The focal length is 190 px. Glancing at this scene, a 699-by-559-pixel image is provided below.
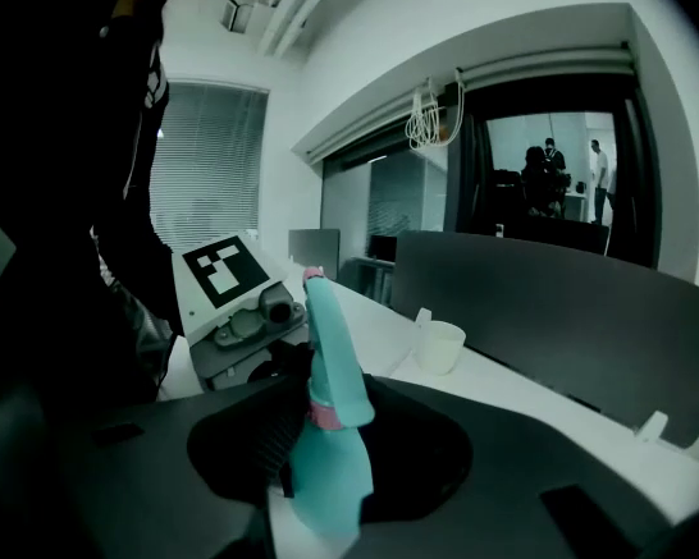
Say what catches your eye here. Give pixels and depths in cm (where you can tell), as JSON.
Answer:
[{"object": "spray bottle", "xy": [334, 476]}, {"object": "pink collar", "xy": [323, 413], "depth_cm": 8.7}, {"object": "cup", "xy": [441, 346], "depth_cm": 28.9}]

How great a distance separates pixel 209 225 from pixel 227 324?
1714 mm

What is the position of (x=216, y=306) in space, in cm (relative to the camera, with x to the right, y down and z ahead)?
(-8.7, 1.8, 11.1)

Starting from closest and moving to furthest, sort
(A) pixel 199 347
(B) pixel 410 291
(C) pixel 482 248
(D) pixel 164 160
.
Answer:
(A) pixel 199 347 → (C) pixel 482 248 → (B) pixel 410 291 → (D) pixel 164 160

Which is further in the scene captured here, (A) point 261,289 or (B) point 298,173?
(B) point 298,173

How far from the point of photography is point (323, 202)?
74.94 inches

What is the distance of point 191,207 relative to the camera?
48.96 inches

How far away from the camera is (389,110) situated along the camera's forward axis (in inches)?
33.35

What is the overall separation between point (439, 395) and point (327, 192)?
202.8 cm

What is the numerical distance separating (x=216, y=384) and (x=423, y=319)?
18.45 inches

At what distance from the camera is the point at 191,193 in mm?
1214

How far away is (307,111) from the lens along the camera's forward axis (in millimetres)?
1247

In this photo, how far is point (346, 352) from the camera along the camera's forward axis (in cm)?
8.6

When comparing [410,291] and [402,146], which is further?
[402,146]

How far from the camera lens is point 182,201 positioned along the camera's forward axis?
1.190 metres

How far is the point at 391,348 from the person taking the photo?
1.301ft

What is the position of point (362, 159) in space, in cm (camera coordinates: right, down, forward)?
(12.9, -102.4, 151.2)

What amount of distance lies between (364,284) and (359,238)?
439 mm
